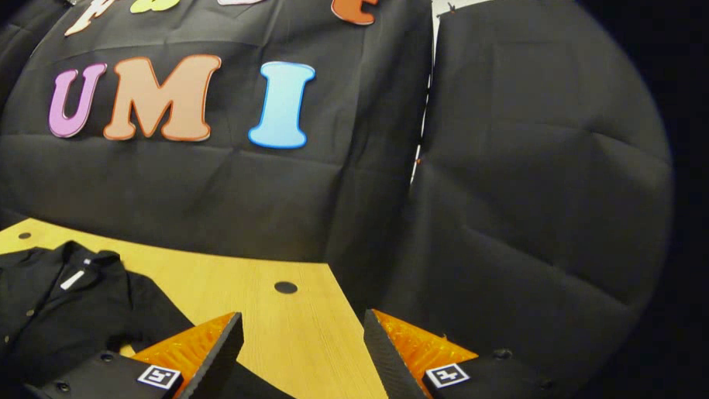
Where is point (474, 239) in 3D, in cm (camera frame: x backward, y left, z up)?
(-63.2, -33.1, -11.2)

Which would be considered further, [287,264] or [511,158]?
[287,264]

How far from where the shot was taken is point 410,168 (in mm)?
824

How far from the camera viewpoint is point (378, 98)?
745mm

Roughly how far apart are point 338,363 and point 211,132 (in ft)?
2.251

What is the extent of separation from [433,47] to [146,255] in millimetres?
1258

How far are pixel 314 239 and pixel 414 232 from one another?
33.3cm

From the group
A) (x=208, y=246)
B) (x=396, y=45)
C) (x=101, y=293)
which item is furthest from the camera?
(x=396, y=45)

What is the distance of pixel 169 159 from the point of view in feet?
1.831

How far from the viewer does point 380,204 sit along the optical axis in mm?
804

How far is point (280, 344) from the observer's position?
1.176 ft

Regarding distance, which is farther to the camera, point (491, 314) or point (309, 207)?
point (309, 207)

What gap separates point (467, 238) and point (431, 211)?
0.553 ft

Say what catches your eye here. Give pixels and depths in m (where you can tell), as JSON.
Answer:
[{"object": "little white tag", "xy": [73, 279]}, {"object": "big wooden table", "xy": [290, 322], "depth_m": 0.430}, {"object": "black garment", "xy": [57, 307]}, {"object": "black cloth wall", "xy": [243, 183], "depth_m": 0.642}]

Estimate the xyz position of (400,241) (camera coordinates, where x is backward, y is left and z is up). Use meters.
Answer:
(-0.870, -0.166, -0.159)

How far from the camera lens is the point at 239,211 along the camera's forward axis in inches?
25.52

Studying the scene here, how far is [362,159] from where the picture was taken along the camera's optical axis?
2.502 feet

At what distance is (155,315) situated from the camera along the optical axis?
1.001ft
